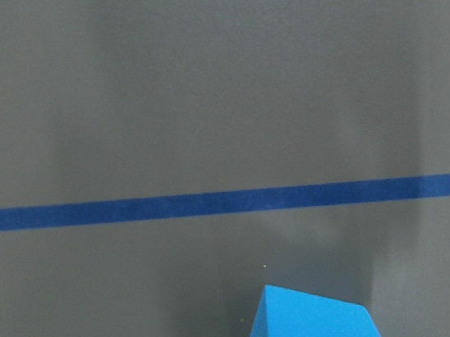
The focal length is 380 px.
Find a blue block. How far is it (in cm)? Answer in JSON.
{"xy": [301, 330], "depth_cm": 14.3}
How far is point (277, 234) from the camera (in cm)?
16.9
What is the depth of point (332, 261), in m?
0.172
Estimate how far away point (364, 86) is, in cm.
15.7
